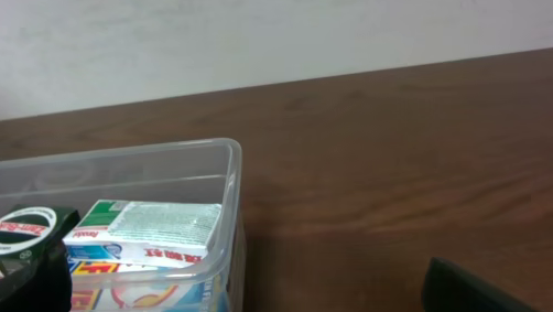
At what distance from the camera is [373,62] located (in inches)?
22.79

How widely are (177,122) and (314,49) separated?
0.24m

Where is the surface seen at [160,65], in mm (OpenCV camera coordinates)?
(-193, -149, 574)

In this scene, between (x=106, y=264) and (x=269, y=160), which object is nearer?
(x=106, y=264)

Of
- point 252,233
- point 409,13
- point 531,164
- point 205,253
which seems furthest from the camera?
point 409,13

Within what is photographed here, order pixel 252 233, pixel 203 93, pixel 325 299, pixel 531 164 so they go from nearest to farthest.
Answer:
pixel 325 299, pixel 252 233, pixel 531 164, pixel 203 93

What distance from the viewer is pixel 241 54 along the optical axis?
0.57 metres

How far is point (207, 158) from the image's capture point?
28.8cm

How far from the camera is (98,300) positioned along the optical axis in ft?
0.80

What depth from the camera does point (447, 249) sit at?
0.956 feet

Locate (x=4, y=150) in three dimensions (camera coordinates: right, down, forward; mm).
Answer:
(-430, -9, 526)

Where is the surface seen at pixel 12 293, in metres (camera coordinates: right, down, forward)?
(-0.054, 0.028, 0.068)

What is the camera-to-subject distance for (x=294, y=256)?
0.30m

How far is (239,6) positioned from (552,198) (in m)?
0.44

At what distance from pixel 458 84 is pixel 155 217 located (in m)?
0.46

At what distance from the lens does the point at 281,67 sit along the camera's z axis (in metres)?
0.58

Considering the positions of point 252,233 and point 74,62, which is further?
point 74,62

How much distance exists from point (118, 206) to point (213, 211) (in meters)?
0.09

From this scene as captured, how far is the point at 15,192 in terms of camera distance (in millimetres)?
304

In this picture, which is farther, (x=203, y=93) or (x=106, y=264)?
(x=203, y=93)

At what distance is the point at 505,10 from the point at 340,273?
48.5 centimetres

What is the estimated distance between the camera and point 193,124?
0.52 meters

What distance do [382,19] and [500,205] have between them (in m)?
0.33
